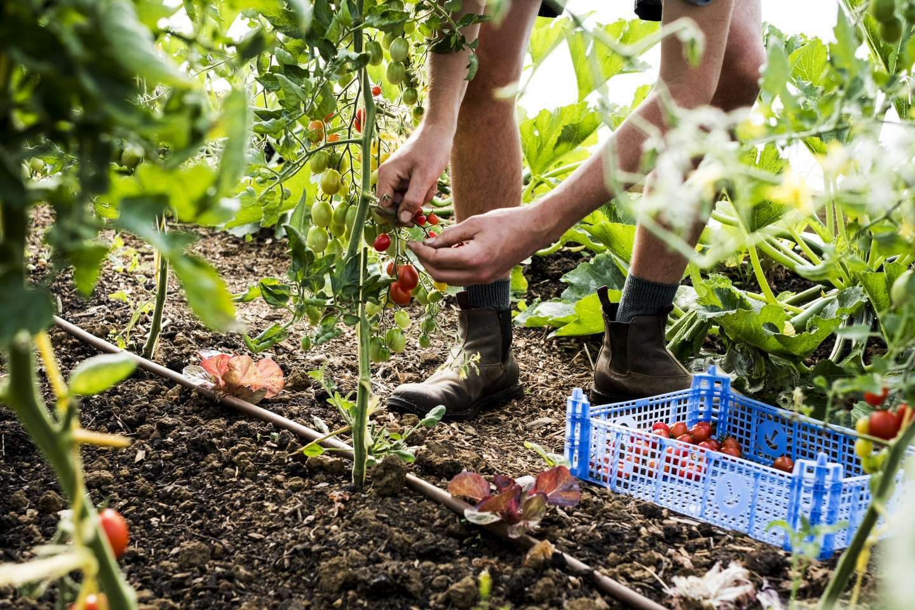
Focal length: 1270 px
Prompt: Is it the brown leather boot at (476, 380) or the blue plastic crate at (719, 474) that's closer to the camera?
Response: The blue plastic crate

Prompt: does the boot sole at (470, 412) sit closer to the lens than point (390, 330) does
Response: No

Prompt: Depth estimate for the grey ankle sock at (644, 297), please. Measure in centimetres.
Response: About 200.8 cm

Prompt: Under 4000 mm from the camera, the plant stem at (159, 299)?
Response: Yes

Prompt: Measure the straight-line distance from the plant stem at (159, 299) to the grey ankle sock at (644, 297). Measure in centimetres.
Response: About 75.8 cm

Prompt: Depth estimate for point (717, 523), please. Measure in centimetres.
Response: About 163.0 cm

